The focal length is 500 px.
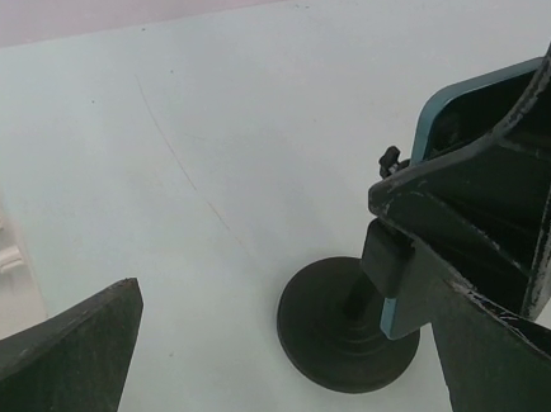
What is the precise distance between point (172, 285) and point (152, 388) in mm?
83

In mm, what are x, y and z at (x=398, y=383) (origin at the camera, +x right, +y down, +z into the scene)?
(92, 133, 364)

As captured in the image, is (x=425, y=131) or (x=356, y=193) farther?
(x=356, y=193)

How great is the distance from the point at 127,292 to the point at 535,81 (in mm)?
120

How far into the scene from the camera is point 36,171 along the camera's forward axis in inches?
18.24

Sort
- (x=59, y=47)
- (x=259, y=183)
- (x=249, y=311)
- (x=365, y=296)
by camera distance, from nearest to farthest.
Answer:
(x=365, y=296) → (x=249, y=311) → (x=259, y=183) → (x=59, y=47)

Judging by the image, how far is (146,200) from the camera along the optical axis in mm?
453

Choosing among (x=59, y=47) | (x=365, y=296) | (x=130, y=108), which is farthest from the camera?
(x=59, y=47)

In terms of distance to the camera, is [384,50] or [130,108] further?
[384,50]

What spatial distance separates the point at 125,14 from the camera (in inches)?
23.82

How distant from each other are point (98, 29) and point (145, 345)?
41.1cm

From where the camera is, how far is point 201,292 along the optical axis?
1.308 ft

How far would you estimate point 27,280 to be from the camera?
0.39 m

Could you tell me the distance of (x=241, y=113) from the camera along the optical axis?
53.8 cm

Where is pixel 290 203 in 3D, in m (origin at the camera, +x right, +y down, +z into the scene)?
(0.014, -0.002, 0.465)

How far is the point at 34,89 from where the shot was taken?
21.01 inches

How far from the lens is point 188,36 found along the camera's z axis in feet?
2.03

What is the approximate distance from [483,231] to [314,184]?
1.051 ft

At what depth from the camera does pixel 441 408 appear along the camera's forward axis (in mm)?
355

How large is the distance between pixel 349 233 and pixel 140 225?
0.610ft

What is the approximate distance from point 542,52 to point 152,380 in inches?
25.43

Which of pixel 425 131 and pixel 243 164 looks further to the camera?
pixel 243 164

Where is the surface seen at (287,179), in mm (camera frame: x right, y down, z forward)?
(12, -26, 484)
